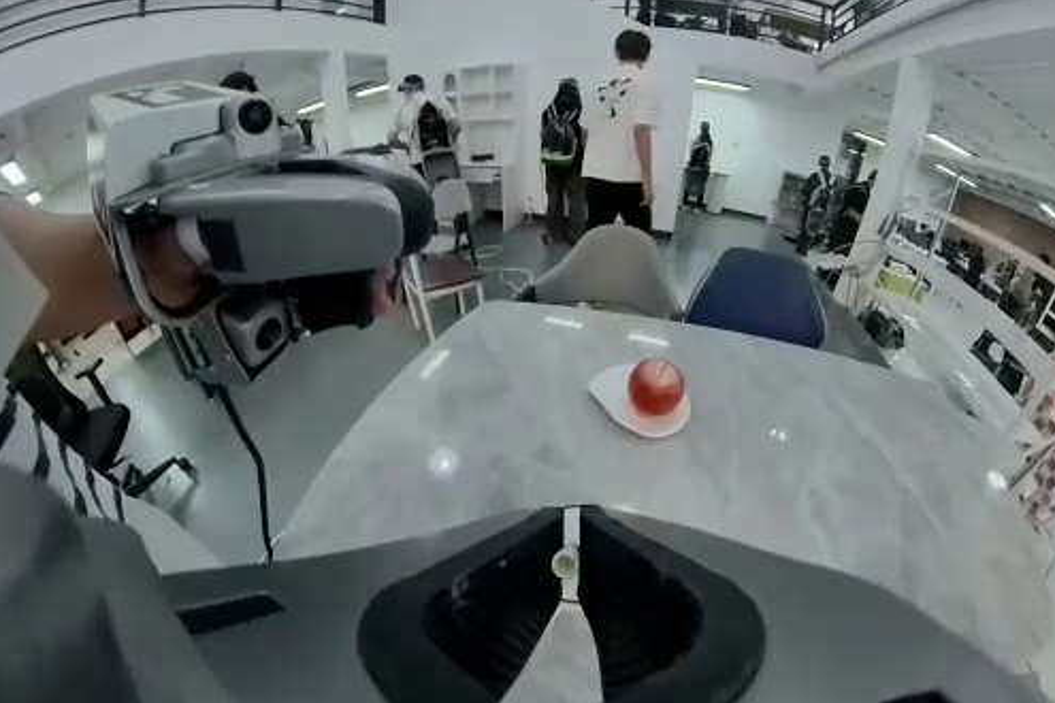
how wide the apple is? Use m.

Edge to edge, the apple spans 0.076 m.

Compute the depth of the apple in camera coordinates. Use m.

As far as I can tell, the apple is 0.424 m from the camera.

